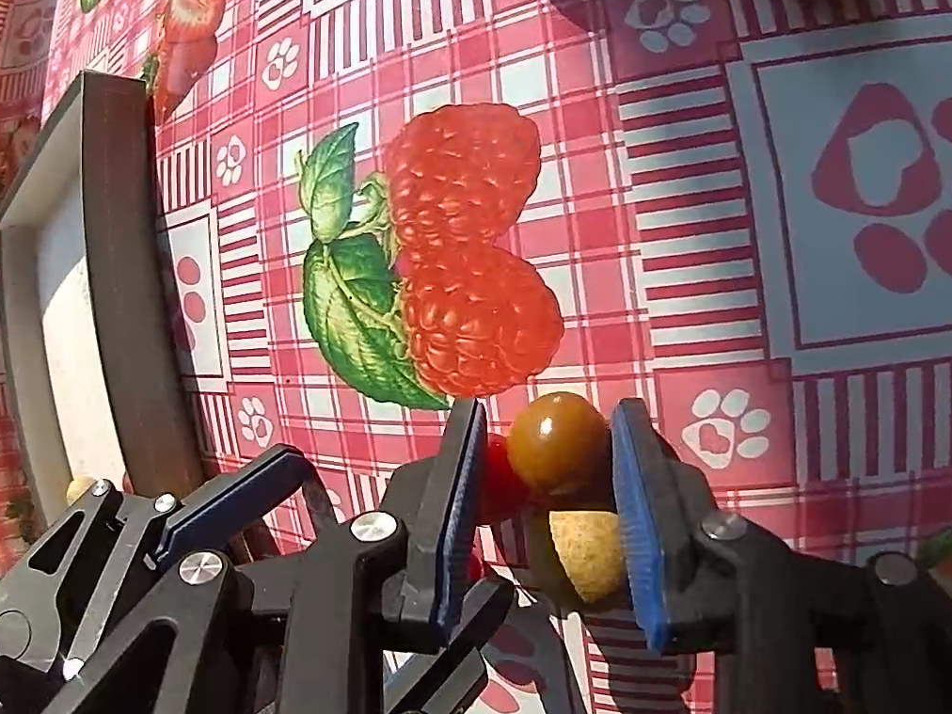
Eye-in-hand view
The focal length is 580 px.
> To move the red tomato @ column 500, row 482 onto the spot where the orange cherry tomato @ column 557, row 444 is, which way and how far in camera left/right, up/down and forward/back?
right: 0.012 meters, up: 0.012 meters and back: 0.011 meters
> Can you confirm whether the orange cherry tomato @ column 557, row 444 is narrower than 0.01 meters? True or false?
false
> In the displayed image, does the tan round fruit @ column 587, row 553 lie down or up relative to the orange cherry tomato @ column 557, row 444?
down
